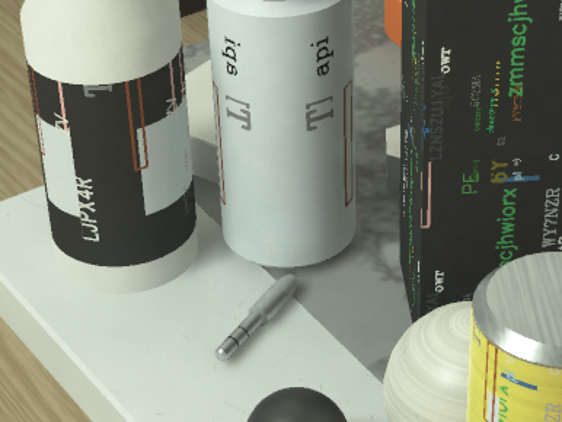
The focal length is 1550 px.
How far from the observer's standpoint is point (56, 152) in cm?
64.8

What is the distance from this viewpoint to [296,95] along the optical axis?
633mm

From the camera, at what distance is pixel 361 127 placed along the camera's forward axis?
0.79 m

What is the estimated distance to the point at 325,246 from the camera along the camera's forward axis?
682 millimetres

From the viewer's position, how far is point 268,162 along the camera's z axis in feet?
2.14

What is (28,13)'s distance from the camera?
624 millimetres

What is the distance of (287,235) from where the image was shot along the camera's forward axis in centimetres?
67.3

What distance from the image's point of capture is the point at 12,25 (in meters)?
2.50

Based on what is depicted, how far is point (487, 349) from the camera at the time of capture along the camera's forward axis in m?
0.45
